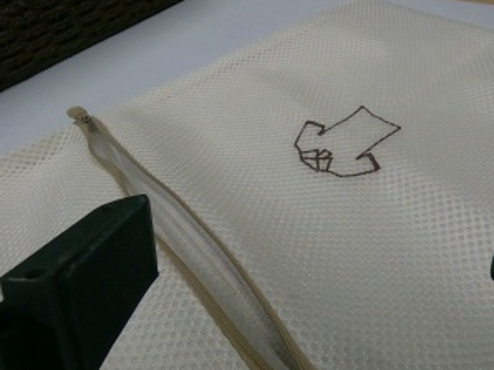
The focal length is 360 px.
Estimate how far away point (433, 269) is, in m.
0.162
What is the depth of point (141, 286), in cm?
8.6
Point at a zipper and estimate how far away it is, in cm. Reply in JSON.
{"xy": [239, 307], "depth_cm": 15.2}
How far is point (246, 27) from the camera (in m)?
0.361
